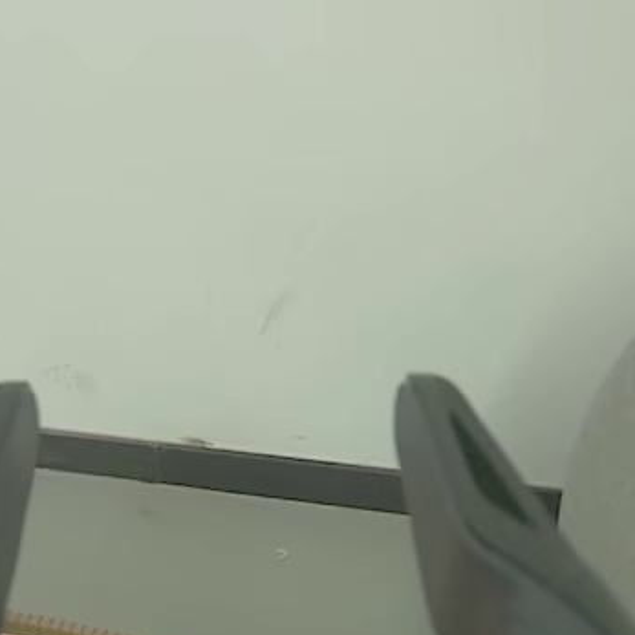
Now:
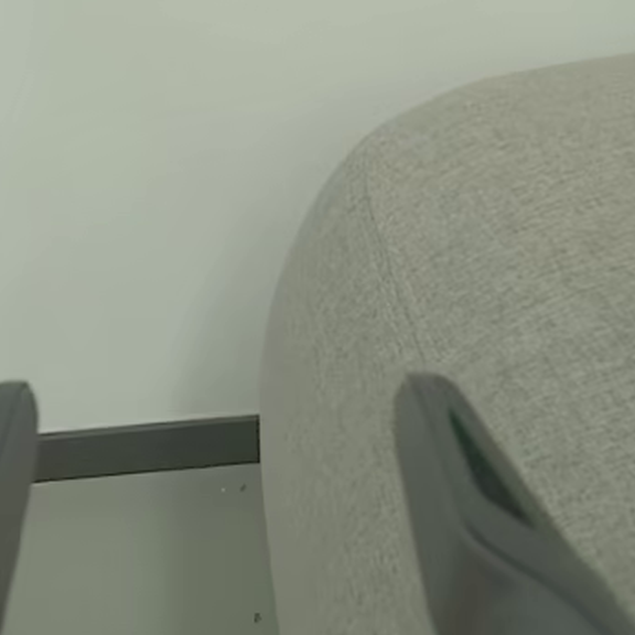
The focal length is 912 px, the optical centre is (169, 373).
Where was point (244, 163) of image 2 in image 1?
[582, 269]
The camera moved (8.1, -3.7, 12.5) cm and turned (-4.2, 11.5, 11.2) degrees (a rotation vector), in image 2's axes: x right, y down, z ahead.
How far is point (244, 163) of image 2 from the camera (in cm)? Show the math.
Match in image 1: (582, 269)
Lens distortion: small
With the camera's turn undone = (582, 269) rotated by (4.2, -11.5, -11.2) degrees = (350, 152)
Parallax in x = 350 − 244 = 106 px
Pixels from centre = 350 − 169 = 181 px
Depth = (focal length × move right − pixels from centre × move ahead) ÷ parallax = (912 × 8.1 − 181 × 12.5) ÷ 106 = (7387.2 − 2262.5) ÷ 106 = 5124.7 ÷ 106 = 48.3 cm
